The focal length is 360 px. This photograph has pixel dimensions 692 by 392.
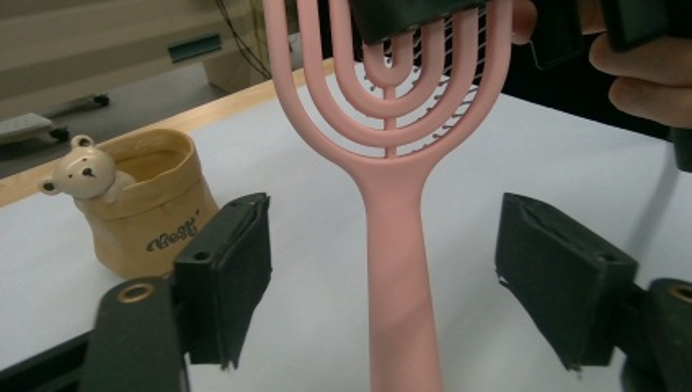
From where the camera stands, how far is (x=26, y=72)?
108.3cm

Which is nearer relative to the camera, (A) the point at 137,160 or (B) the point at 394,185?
(B) the point at 394,185

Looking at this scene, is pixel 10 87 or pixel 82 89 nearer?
pixel 10 87

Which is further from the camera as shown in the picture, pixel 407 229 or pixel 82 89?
pixel 82 89

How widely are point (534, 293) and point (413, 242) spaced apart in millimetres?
41

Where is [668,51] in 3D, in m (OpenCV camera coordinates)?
(0.116, -0.052, 0.127)

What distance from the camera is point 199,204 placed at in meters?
0.244

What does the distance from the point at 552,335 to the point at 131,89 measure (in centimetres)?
240.2

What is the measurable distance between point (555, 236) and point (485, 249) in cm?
19.5

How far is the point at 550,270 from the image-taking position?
0.079 m

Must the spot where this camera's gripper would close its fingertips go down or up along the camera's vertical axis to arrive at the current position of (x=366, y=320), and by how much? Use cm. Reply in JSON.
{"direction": "down", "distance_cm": 7.0}

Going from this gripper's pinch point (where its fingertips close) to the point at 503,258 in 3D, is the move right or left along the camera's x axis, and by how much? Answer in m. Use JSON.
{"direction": "right", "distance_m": 0.034}

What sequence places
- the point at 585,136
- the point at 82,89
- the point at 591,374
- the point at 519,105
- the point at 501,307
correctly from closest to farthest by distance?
1. the point at 591,374
2. the point at 501,307
3. the point at 585,136
4. the point at 519,105
5. the point at 82,89

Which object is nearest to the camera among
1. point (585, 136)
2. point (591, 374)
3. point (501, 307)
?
point (591, 374)

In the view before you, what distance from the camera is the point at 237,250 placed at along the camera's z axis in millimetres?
76

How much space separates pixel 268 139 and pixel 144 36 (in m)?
1.196

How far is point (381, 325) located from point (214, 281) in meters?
0.071

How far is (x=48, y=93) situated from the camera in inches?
44.94

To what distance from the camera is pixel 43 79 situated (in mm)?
1118

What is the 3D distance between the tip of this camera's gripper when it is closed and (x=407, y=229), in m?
0.012

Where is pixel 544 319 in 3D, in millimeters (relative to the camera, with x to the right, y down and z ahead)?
(46, 29, 82)

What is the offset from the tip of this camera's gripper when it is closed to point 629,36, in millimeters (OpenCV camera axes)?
(83, -60, 1)

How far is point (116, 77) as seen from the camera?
4.132 ft

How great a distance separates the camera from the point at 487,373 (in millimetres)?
195

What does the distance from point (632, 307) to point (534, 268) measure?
0.068 feet

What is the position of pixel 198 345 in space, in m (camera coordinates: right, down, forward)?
(-0.030, 0.030, 0.071)

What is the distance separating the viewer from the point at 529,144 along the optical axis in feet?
1.204
